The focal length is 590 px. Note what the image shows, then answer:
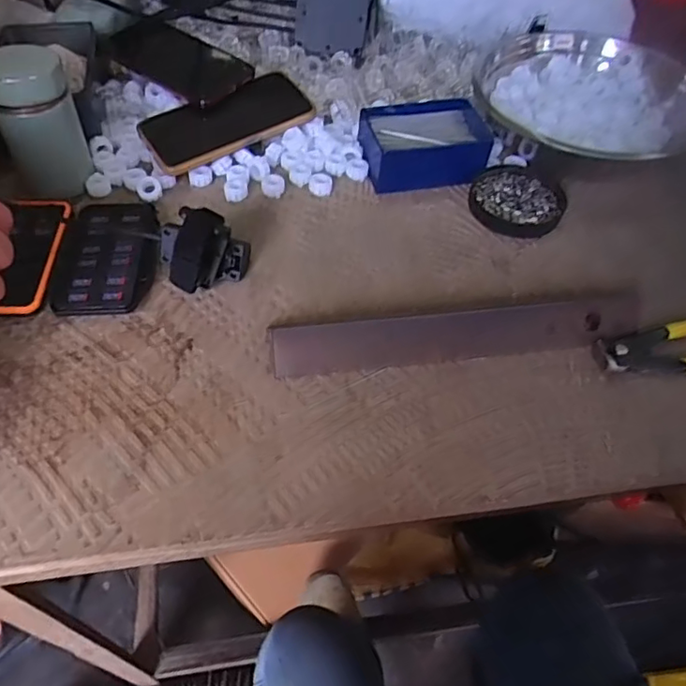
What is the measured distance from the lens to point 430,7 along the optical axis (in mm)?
671

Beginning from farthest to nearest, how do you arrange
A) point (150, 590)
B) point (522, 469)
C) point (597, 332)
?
point (150, 590), point (597, 332), point (522, 469)

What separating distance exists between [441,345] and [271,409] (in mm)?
139

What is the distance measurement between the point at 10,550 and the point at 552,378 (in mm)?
383

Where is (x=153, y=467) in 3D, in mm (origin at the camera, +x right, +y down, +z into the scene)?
(-125, 82, 381)

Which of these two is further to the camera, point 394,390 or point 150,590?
point 150,590

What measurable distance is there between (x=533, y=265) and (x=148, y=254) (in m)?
0.332

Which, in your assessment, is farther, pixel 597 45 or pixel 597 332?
pixel 597 45

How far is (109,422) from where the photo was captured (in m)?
0.398

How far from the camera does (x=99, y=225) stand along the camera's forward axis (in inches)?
19.88

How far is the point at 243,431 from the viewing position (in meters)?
0.401

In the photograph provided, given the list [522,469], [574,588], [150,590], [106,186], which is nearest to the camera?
[522,469]

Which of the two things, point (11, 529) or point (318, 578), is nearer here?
point (11, 529)

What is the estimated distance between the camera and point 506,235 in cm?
54.5

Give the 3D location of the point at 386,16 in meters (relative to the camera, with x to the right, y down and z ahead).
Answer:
(0.051, -0.386, 0.690)

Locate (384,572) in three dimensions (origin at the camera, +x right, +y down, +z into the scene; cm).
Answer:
(7.7, 43.2, 112.2)

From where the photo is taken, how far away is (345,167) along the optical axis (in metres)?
0.577

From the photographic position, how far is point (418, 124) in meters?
0.574

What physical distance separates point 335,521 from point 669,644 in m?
1.243

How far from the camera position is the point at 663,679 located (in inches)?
41.71

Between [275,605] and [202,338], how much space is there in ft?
2.176

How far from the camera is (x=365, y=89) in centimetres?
63.1

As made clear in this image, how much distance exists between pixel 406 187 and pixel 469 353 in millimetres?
192
